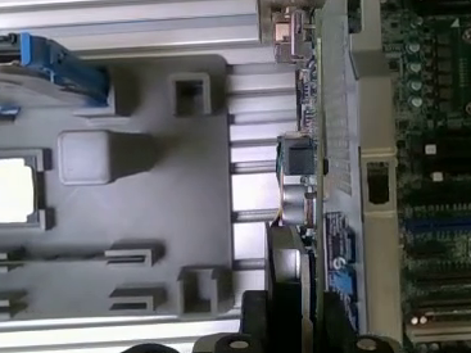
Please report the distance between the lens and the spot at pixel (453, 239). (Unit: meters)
0.386
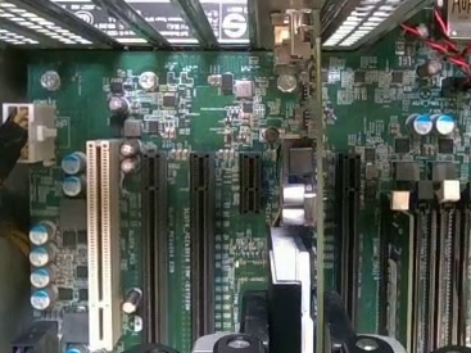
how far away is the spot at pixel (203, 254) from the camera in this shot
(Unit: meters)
0.216
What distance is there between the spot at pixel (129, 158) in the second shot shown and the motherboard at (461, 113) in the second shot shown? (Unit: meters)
0.140
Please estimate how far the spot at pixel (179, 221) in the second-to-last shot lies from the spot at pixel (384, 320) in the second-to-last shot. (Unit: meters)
0.207
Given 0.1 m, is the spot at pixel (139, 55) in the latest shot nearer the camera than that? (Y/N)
N
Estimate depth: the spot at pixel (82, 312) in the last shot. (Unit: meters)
0.218
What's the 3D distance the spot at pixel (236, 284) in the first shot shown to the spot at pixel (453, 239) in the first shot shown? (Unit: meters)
0.174
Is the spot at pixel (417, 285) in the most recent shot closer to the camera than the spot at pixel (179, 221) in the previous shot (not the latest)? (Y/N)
Y
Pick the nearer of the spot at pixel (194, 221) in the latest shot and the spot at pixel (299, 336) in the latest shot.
spot at pixel (299, 336) in the latest shot
